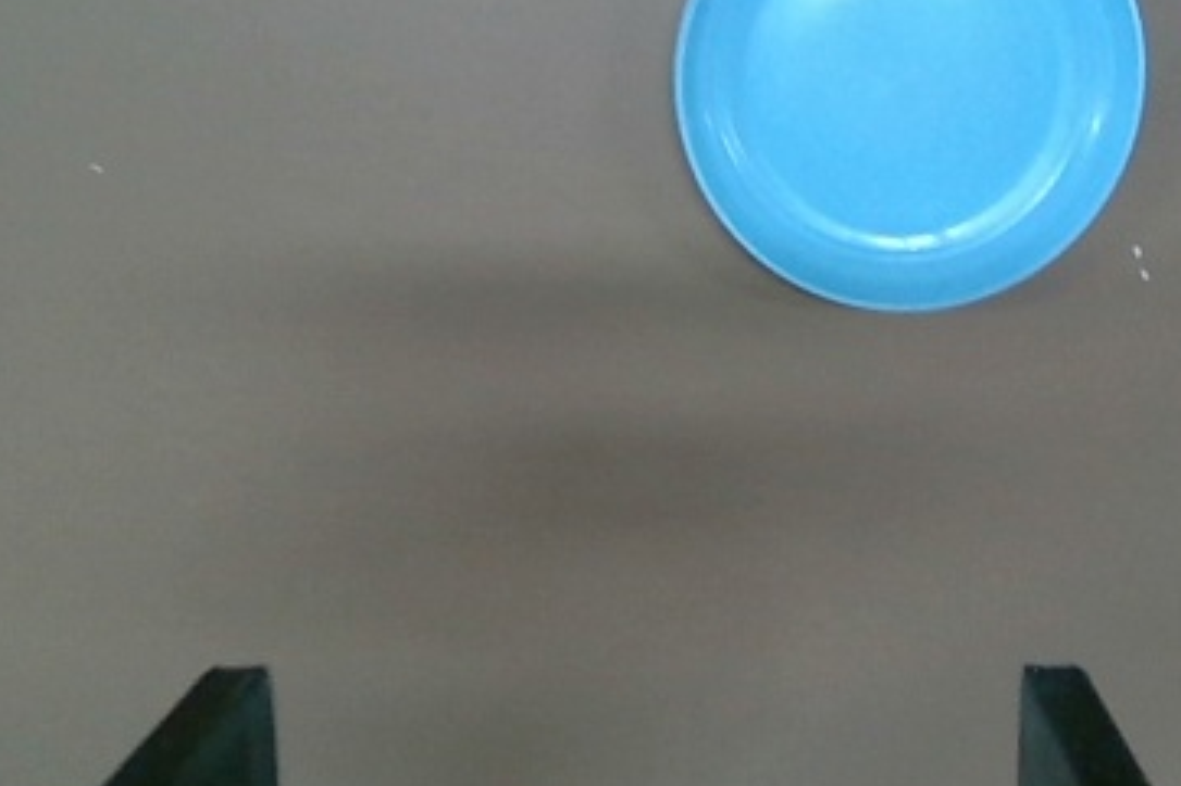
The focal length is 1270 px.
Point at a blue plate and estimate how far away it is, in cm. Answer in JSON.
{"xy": [911, 70], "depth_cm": 54.4}
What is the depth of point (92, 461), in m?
0.573
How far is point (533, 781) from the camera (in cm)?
61.1
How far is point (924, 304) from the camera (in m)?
0.549
